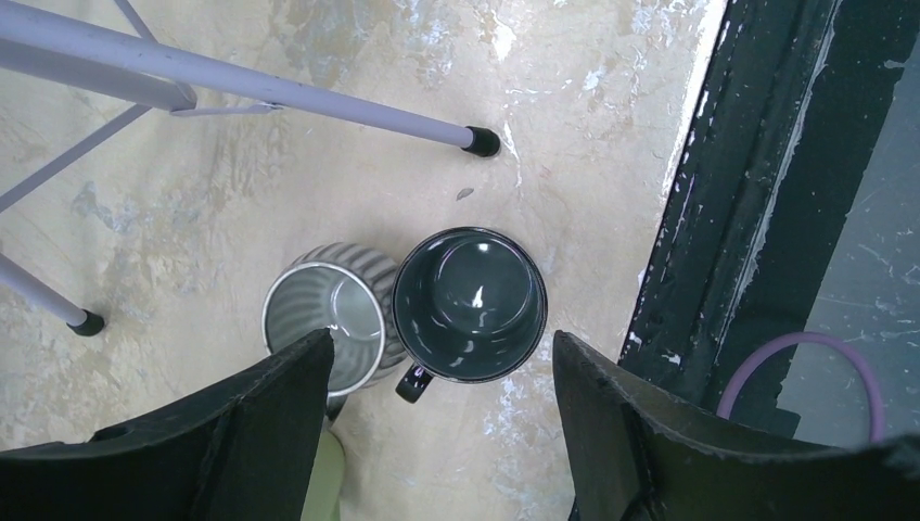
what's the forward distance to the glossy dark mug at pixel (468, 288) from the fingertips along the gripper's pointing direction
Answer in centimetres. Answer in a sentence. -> The along-axis distance from the fingertips to the glossy dark mug at pixel (468, 288) works out to 13.6 centimetres.
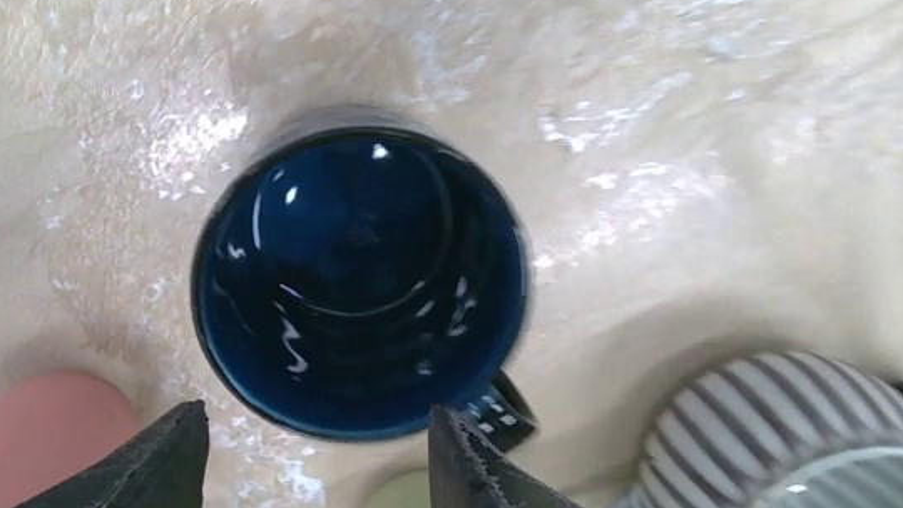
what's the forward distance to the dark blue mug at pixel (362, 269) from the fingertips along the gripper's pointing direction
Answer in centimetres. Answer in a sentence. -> The along-axis distance from the fingertips to the dark blue mug at pixel (362, 269) works out to 10.3 centimetres.
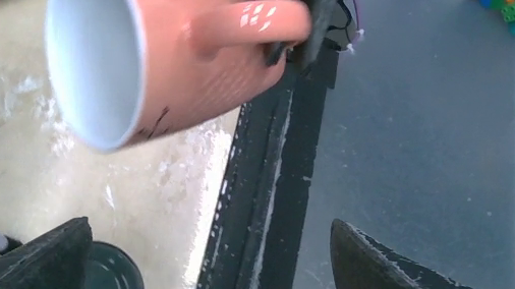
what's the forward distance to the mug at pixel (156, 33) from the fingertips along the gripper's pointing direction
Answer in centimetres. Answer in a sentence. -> The along-axis distance from the fingertips to the mug at pixel (156, 33) works out to 5.5 centimetres.
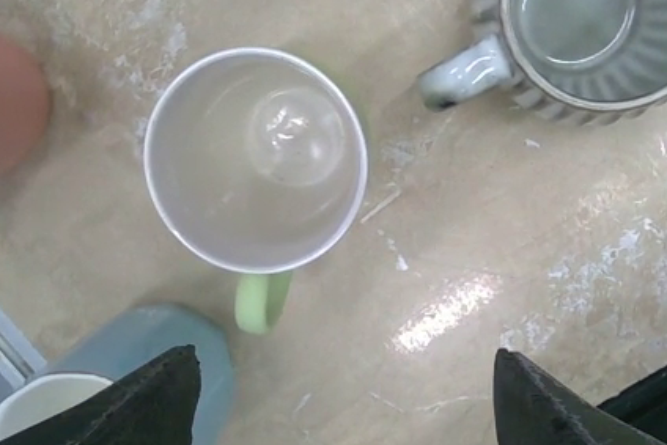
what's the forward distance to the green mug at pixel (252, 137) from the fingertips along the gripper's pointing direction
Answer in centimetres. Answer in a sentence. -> The along-axis distance from the fingertips to the green mug at pixel (252, 137) works out to 18.4 centimetres.
